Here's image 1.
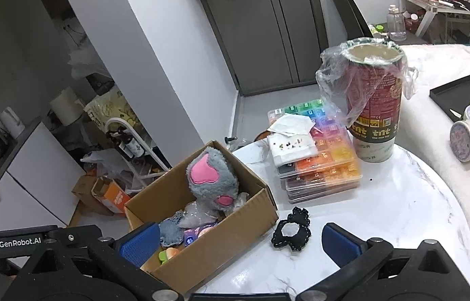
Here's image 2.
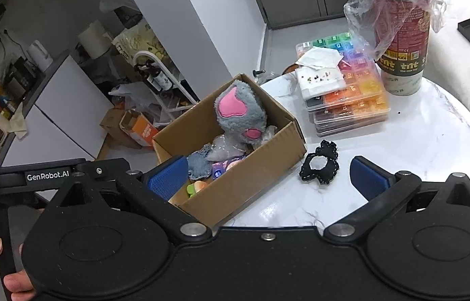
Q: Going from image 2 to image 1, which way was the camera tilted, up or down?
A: Up.
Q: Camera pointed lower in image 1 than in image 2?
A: No.
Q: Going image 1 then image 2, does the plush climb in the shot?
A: Yes.
